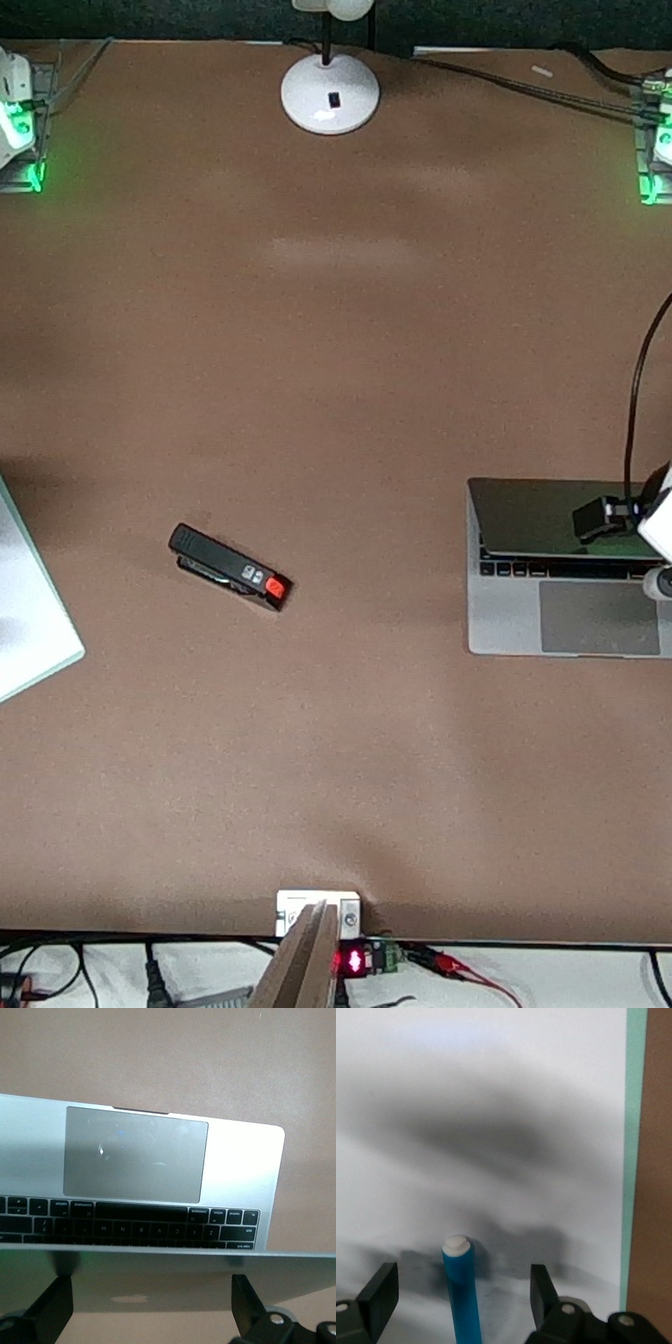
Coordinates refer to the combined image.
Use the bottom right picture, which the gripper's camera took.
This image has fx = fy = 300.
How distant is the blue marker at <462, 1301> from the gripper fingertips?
about 1.4 centimeters

